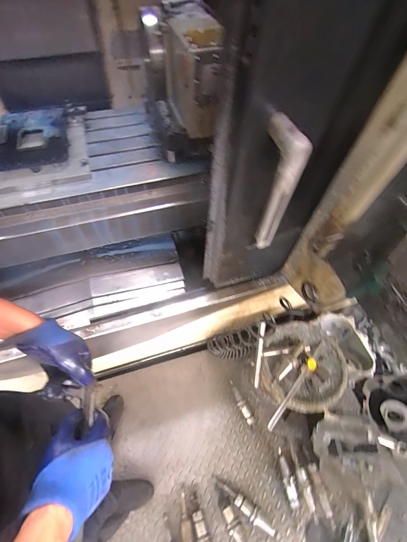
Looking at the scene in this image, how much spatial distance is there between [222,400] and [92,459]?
0.893 meters

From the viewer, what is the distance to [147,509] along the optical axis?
90.3 cm

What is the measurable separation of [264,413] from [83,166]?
129.9cm

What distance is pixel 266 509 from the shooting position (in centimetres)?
90.6

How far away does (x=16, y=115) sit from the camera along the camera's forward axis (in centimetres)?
103.7

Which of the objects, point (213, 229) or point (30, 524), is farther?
point (213, 229)

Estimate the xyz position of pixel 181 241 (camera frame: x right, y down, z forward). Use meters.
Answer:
(-0.150, -0.198, 1.672)

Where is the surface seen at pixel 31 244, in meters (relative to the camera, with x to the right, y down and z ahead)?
(-0.716, -0.108, 1.010)

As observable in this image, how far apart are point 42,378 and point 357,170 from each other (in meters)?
1.143

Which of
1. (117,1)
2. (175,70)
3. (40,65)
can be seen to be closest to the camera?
(175,70)

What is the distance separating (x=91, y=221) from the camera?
1019 mm

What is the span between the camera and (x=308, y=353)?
2.945ft

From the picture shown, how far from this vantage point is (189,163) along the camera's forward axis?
3.505 ft

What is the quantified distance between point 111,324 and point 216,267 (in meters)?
0.380

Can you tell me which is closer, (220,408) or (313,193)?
(313,193)

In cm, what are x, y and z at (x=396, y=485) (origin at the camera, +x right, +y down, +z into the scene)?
(74.7, 83.2, 93.9)

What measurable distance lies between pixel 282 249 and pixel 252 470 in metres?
0.898

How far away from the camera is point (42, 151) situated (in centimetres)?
97.0

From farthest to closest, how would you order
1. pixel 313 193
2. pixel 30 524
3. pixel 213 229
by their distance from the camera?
pixel 213 229, pixel 313 193, pixel 30 524

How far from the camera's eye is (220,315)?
97.0 cm

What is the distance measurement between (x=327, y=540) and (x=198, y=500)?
1.575ft

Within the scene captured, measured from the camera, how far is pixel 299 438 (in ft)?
3.336

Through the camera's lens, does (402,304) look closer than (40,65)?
Yes
